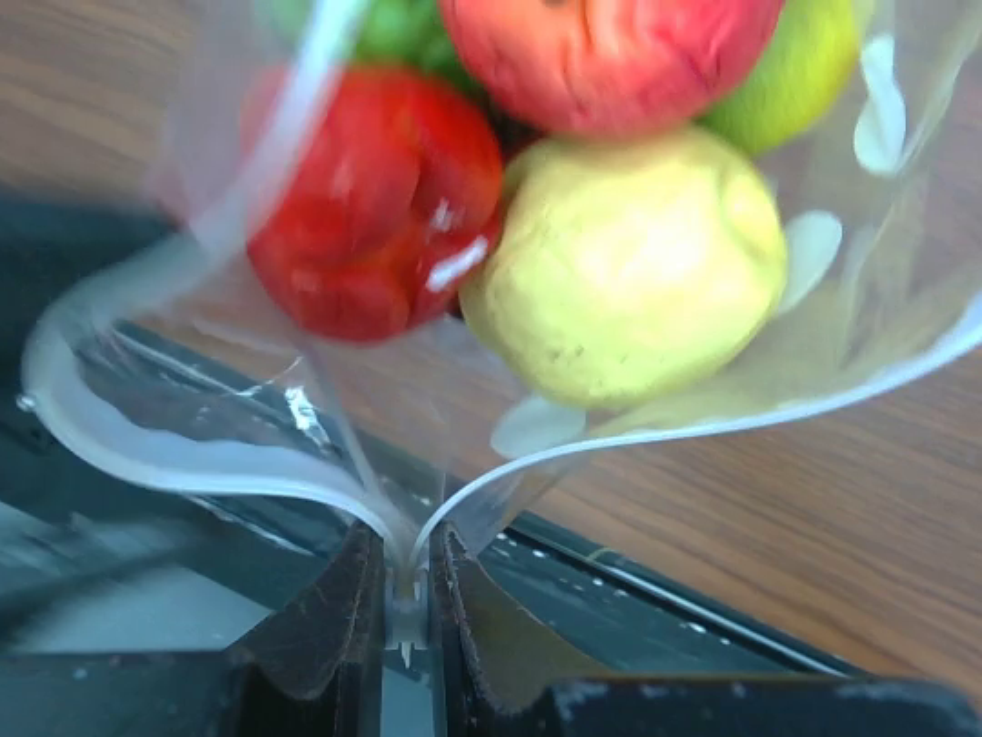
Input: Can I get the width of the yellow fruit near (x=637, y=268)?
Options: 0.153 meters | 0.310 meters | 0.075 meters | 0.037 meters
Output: 0.075 meters
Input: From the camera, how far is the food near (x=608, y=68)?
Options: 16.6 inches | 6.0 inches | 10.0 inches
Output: 6.0 inches
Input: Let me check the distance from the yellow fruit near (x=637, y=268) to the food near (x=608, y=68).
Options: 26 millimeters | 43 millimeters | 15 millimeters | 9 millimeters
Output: 43 millimeters
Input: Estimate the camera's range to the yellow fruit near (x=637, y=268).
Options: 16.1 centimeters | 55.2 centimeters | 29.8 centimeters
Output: 16.1 centimeters
